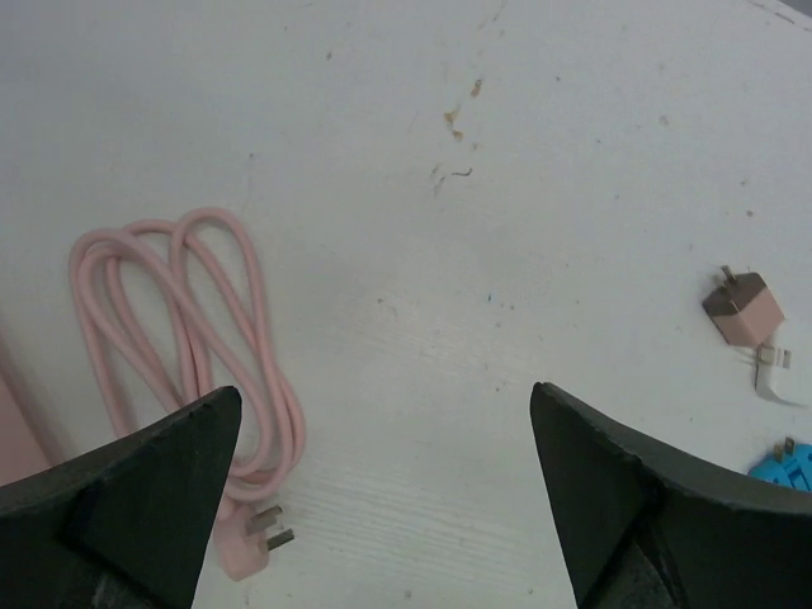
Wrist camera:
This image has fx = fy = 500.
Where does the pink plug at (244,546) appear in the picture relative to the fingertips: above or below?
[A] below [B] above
A

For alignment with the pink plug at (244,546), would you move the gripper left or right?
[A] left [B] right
A

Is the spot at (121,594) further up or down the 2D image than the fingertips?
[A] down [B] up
A

